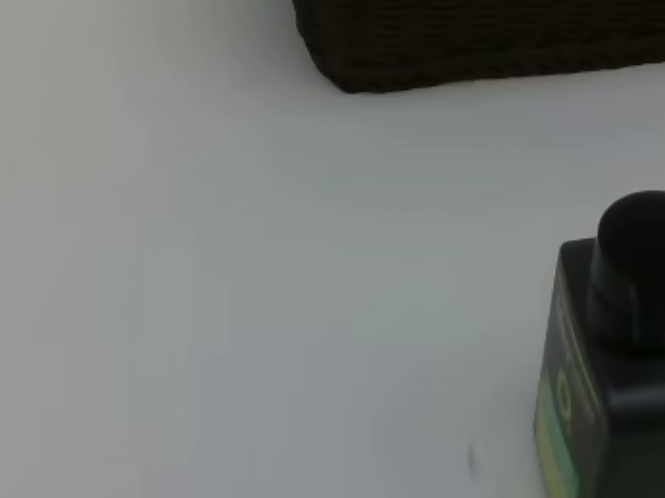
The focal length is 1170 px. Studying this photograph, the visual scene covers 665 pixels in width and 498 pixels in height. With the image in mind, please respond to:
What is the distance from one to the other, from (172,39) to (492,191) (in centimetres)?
18.7

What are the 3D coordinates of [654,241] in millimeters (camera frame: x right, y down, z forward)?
(86, -2, 314)

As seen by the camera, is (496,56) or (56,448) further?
(496,56)

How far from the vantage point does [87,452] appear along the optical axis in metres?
0.45

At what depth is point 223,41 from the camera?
0.59 meters

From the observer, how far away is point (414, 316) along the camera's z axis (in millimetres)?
476

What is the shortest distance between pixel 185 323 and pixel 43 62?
0.18 metres

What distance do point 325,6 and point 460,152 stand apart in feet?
0.29

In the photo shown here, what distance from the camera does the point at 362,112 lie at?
1.808 ft

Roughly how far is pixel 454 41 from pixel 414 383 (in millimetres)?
166

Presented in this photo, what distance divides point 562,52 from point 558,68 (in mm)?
11

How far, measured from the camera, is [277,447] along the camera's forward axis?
0.44m

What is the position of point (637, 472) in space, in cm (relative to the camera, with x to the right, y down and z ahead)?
(9.0, 6.6, 34.3)

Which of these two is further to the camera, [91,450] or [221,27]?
[221,27]

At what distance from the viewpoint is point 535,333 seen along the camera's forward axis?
467mm

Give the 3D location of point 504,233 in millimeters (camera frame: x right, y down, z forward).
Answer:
(74, -7, 500)

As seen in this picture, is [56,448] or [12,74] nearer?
[56,448]

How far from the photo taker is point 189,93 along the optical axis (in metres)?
0.57

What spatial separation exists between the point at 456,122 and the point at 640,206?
228 millimetres

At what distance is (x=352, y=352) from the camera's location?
1.531 feet

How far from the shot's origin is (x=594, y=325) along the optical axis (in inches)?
13.23
